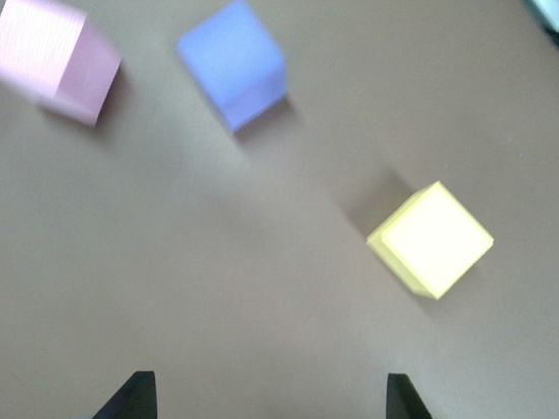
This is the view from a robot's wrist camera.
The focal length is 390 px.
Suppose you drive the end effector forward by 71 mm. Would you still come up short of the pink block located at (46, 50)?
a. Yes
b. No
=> a.
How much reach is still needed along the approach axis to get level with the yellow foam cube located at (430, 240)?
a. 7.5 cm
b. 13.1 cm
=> b.
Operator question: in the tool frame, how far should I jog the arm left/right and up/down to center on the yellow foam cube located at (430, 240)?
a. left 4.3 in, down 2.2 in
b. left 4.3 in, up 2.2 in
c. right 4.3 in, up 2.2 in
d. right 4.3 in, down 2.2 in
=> c.
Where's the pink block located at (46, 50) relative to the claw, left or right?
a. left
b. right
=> a.
